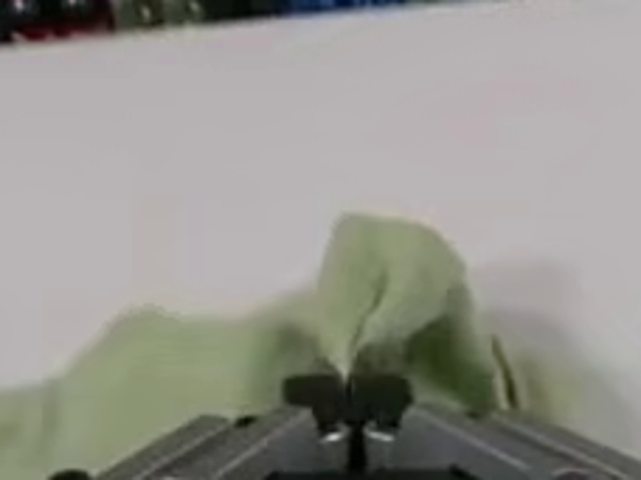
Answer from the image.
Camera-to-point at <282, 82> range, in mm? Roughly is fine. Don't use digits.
Four hundred sixty-one millimetres.
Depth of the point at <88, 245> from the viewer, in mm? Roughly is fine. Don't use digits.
Three hundred seventy-eight millimetres.
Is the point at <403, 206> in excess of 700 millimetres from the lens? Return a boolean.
False
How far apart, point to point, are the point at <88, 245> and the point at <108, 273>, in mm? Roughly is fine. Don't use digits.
Twenty-three millimetres.
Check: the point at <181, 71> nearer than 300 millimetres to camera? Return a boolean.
False
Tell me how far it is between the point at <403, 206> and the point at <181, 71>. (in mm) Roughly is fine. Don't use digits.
One hundred seventy-one millimetres.
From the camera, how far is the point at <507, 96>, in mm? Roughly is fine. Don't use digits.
Four hundred twenty-three millimetres.
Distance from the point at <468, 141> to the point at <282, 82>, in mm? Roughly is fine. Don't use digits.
One hundred eight millimetres.
